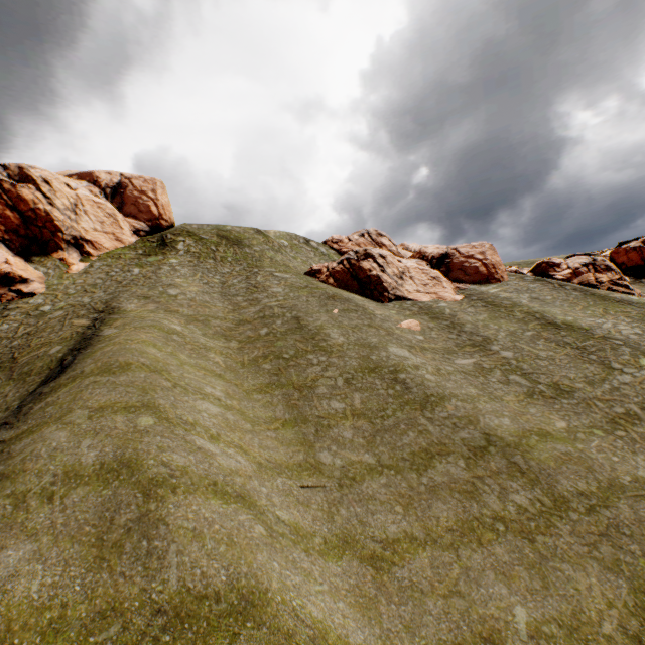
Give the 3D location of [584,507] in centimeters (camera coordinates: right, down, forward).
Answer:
(1067, 754, 1316)

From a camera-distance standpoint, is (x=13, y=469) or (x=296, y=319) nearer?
(x=13, y=469)

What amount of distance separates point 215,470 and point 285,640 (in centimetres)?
517

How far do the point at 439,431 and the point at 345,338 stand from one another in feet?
34.0

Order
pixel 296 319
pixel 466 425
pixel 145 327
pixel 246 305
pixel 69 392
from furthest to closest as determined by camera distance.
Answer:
pixel 246 305
pixel 296 319
pixel 145 327
pixel 466 425
pixel 69 392

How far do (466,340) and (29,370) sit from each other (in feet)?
101

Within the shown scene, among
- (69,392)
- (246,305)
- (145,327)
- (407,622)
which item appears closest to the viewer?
(407,622)

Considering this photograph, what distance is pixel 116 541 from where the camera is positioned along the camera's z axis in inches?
321

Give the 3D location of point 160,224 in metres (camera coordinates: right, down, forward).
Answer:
(-24.18, -14.69, 48.22)

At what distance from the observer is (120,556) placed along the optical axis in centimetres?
790

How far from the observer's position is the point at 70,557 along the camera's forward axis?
25.3 ft

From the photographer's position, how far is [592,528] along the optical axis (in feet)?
40.8

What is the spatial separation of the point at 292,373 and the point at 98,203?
38.9m

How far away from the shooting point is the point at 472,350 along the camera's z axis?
25562 mm

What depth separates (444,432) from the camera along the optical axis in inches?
652

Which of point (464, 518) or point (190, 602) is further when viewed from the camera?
point (464, 518)

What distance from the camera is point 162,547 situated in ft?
27.0

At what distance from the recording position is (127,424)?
11.5 metres

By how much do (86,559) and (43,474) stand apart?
10.5 feet

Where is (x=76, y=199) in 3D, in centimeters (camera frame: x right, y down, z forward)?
(-3047, -1526, 3988)

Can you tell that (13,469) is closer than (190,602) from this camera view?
No

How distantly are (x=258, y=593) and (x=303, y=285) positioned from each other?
3023 centimetres

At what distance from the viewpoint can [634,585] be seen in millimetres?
10852
